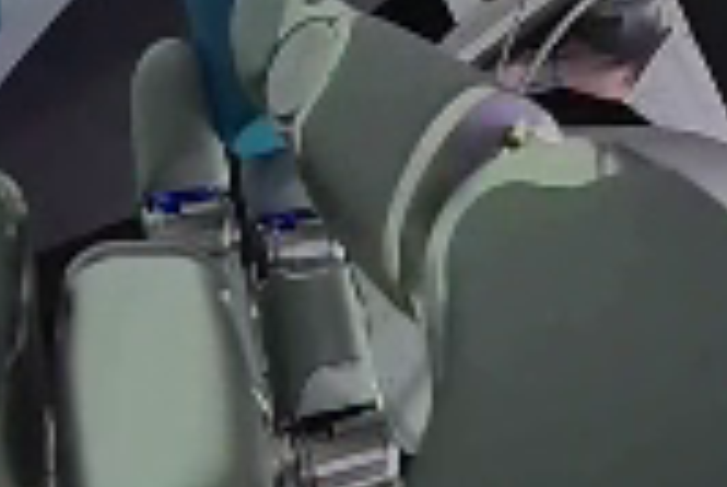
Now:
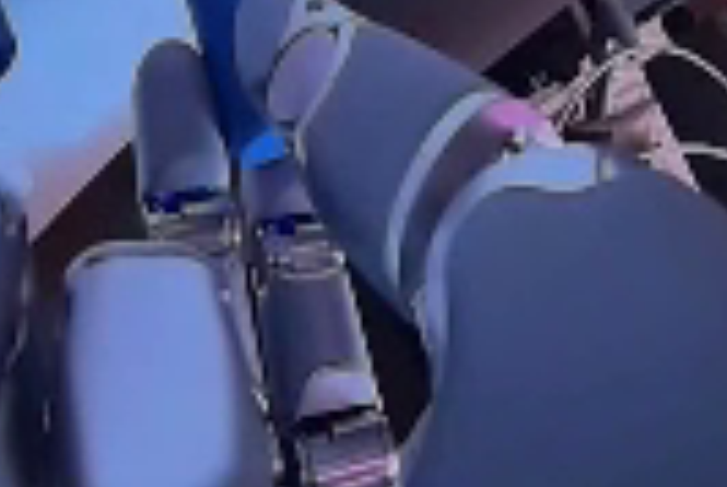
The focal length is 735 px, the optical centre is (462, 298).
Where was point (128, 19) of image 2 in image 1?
out of view
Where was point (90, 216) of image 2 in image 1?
out of view
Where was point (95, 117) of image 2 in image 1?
out of view
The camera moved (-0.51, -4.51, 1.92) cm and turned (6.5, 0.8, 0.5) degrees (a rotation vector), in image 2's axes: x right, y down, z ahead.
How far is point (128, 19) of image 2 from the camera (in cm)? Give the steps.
Match in image 1: out of view, so can't triangulate
Depth by eye ≈ 17.1 cm
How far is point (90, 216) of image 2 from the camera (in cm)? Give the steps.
Match in image 1: out of view, so can't triangulate
Depth by eye ≈ 27.8 cm
